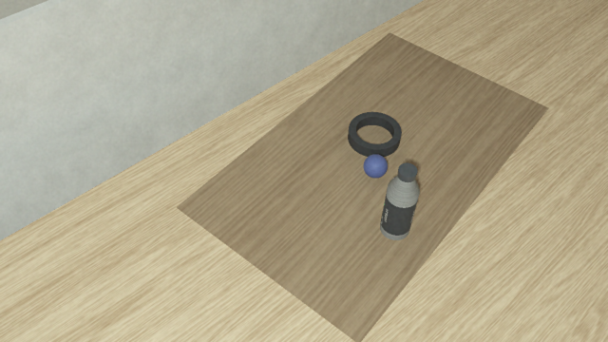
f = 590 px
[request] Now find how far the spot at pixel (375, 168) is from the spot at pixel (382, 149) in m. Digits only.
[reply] 0.065
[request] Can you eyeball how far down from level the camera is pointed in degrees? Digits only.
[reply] 49
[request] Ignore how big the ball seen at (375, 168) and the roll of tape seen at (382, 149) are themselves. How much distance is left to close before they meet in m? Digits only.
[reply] 0.019
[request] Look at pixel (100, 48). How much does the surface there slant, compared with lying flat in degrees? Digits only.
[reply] 90
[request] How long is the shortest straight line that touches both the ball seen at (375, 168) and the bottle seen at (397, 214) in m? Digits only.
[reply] 0.079
